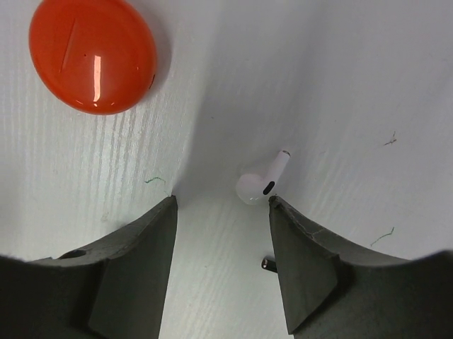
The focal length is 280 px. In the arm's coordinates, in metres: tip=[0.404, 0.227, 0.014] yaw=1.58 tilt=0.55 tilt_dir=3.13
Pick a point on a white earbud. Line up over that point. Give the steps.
White earbud: at (253, 188)
Where the gripper would land: (223, 199)
Offset right in the image: about 0.016 m
Offset up in the image: about 0.009 m
Image right, in the arm's axes = (cos(yaw), sin(yaw)) = (cos(1.58), sin(1.58)) = (-0.009, 1.000)
Image up, in the arm's axes = (-sin(yaw), cos(yaw)) = (-1.000, -0.009)
Move = offset right * image right + offset up * image up = 0.016 * (-0.009, 1.000) + 0.009 * (-1.000, -0.009) = (-0.009, 0.016) m
Goal = tip + move = (0.404, 0.227) + (-0.009, 0.016) = (0.395, 0.243) m
Length of the move = sqrt((-0.009)^2 + 0.016^2) = 0.018 m
Already lined up (within 0.02 m)? 0.018 < 0.02, so yes
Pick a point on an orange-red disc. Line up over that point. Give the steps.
Orange-red disc: at (93, 47)
Where the gripper would land: (223, 199)
Offset right in the image: about -0.049 m
Offset up in the image: about 0.075 m
Image right, in the arm's axes = (cos(yaw), sin(yaw)) = (cos(1.58), sin(1.58)) = (-0.009, 1.000)
Image up, in the arm's axes = (-sin(yaw), cos(yaw)) = (-1.000, -0.009)
Move = offset right * image right + offset up * image up = -0.049 * (-0.009, 1.000) + 0.075 * (-1.000, -0.009) = (-0.075, -0.050) m
Goal = tip + move = (0.404, 0.227) + (-0.075, -0.050) = (0.329, 0.177) m
Length of the move = sqrt((-0.075)^2 + (-0.050)^2) = 0.090 m
Already lined up (within 0.02 m)? 0.090 >= 0.02, so no
